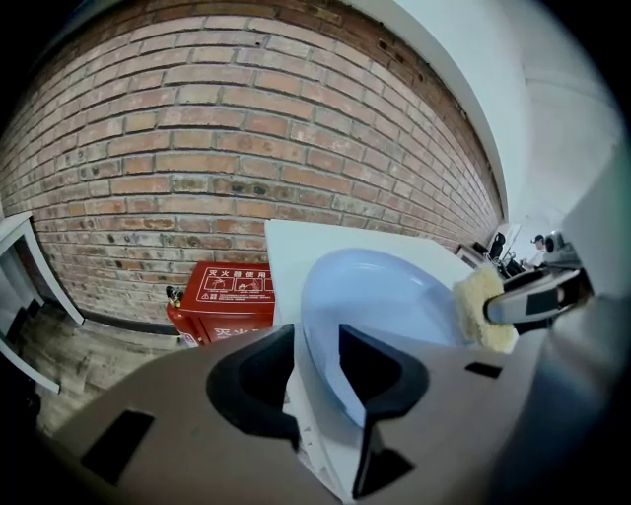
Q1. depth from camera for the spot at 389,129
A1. Close to 39.7 centimetres.

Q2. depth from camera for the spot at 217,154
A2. Close to 30.8 centimetres.

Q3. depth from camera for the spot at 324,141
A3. Close to 37.4 centimetres.

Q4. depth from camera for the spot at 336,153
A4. Close to 40.3 centimetres.

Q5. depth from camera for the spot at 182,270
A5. Close to 44.6 centimetres.

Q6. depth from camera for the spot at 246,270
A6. Close to 46.9 centimetres.

